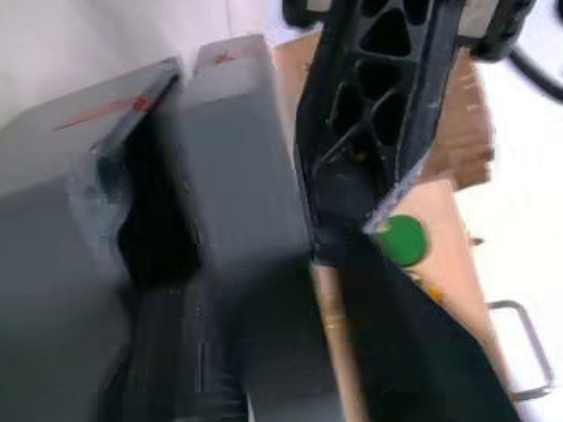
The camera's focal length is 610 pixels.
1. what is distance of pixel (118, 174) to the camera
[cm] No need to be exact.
9 cm
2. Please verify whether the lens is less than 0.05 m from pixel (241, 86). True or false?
False
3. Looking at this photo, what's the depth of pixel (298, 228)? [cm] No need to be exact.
9 cm
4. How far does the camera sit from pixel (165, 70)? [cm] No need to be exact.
14 cm
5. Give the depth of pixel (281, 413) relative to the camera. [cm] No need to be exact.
10 cm
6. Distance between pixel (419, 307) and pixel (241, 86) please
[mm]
38 mm
